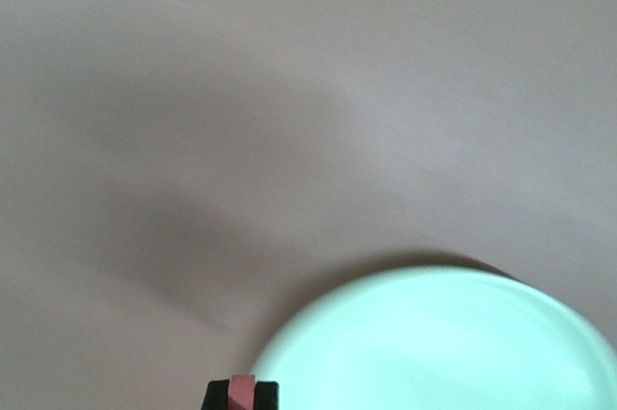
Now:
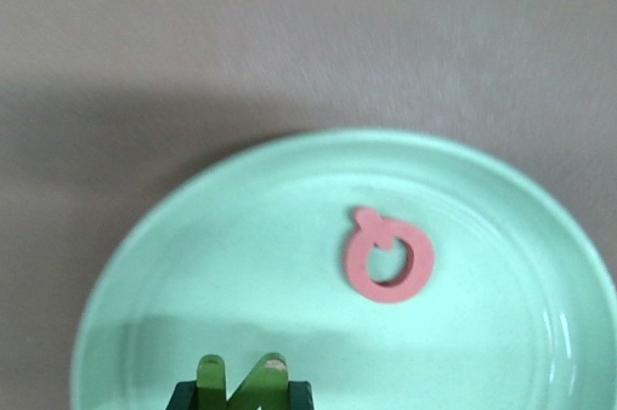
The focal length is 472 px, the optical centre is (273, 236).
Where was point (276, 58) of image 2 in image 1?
[473, 205]
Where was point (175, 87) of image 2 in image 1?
[401, 199]
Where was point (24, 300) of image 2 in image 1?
[236, 294]
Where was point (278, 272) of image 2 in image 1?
[416, 338]
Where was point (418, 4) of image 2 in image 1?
[577, 205]
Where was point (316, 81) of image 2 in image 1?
[492, 228]
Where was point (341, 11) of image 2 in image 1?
[527, 192]
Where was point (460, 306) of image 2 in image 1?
[524, 403]
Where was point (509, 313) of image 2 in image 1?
out of view
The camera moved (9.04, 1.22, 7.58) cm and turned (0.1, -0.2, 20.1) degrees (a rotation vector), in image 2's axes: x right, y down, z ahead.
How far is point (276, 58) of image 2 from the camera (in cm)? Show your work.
Match in image 1: (473, 205)
Lens distortion: small
With the camera's turn undone = (473, 205) rotated by (-0.1, 0.2, -20.1) degrees = (452, 139)
Shift in x = 452 − 276 = 176 px
Pixels from centre = 452 − 273 = 179 px
Depth = (focal length × move right − pixels from centre × move ahead) ÷ shift = (472 × 9.04 − 179 × 7.58) ÷ 176 = (4266.88 − 1356.82) ÷ 176 = 2910.06 ÷ 176 = 16.5 cm
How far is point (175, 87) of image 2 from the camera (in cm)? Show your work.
Match in image 1: (401, 199)
Lens distortion: small
With the camera's turn undone = (401, 199) rotated by (-0.1, 0.2, -20.1) degrees = (382, 158)
Shift in x = 382 − 175 = 207 px
Pixels from centre = 382 − 273 = 109 px
Depth = (focal length × move right − pixels from centre × move ahead) ÷ shift = (472 × 9.04 − 109 × 7.58) ÷ 207 = (4266.88 − 826.22) ÷ 207 = 3440.66 ÷ 207 = 16.6 cm
